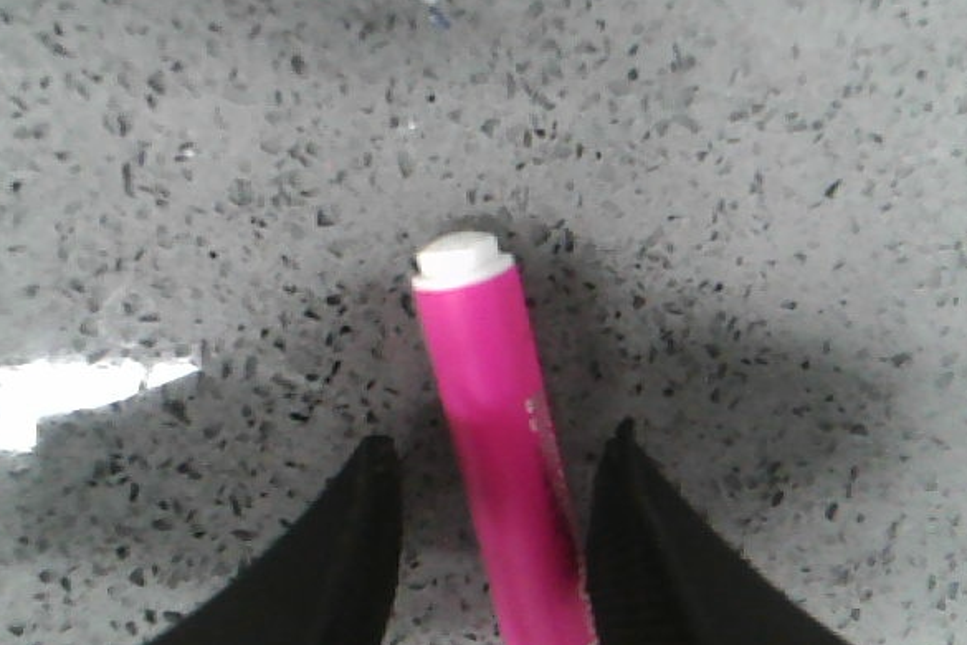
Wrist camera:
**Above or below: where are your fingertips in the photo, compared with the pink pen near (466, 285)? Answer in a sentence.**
The fingertips appear below the pink pen near (466, 285) in the photo.

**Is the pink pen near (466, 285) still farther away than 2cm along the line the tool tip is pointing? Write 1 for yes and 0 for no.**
0

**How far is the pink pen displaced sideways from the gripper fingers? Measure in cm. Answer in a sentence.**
The left/right gap between the gripper fingers and the pink pen measures 0.5cm to the left.

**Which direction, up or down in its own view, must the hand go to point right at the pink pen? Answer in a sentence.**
In the camera picture, the jaws need to travel toward the pink pen by going up.

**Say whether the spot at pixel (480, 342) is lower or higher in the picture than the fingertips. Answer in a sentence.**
The spot at pixel (480, 342) is higher in the picture.

